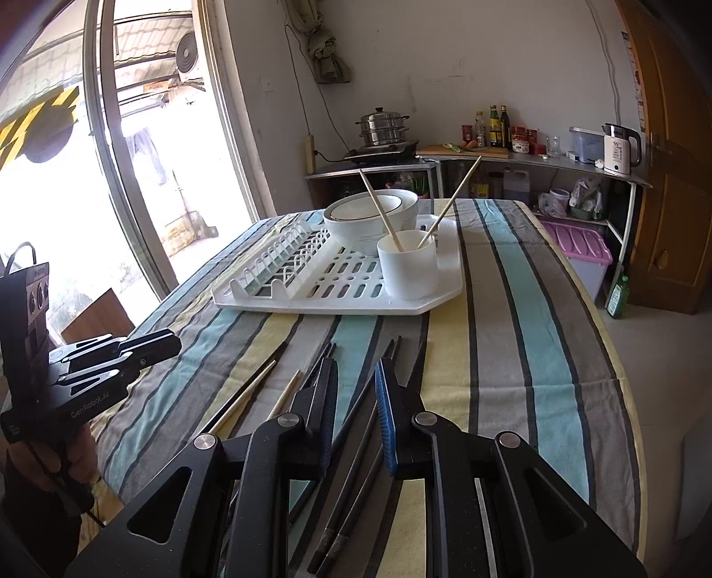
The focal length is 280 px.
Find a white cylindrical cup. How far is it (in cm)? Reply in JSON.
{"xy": [409, 271], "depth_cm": 29.2}
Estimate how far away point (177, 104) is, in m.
1.979
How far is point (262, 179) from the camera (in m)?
1.242
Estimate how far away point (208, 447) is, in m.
0.062
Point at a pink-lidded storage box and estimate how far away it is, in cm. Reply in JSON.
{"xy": [584, 247], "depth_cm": 97.2}
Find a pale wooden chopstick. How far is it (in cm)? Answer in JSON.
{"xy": [391, 231], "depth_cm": 33.1}
